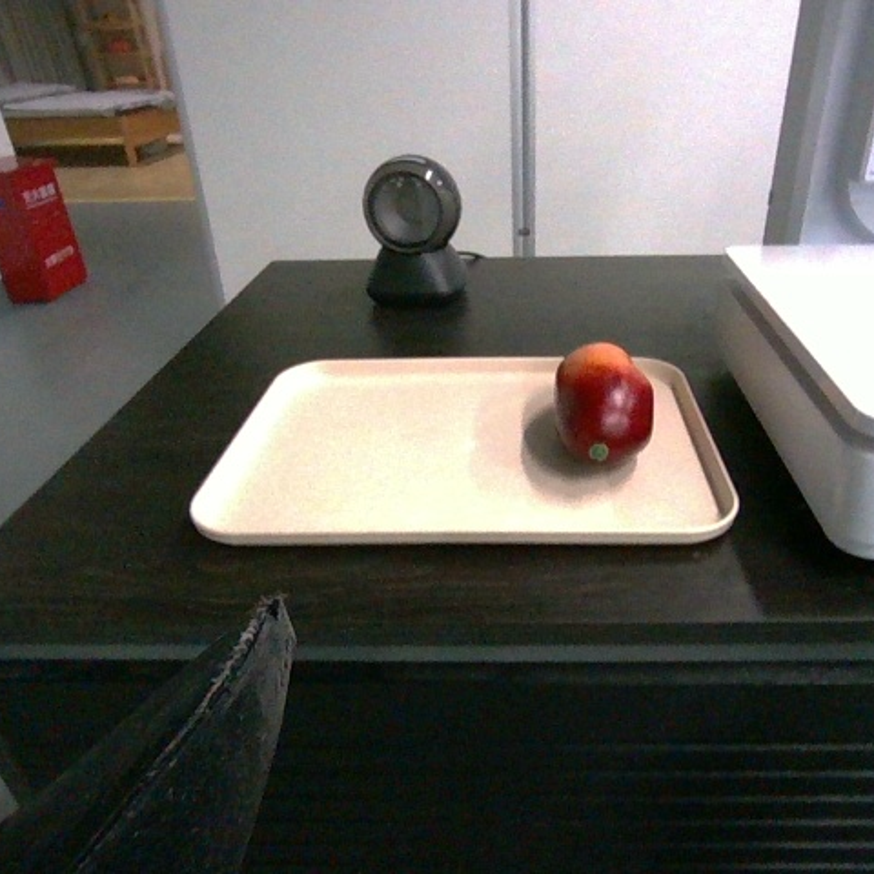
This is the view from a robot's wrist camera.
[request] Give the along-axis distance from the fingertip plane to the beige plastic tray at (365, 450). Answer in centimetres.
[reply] 33.5 cm
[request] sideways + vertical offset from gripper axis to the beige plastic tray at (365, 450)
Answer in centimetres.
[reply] left by 10.8 cm and down by 17.0 cm
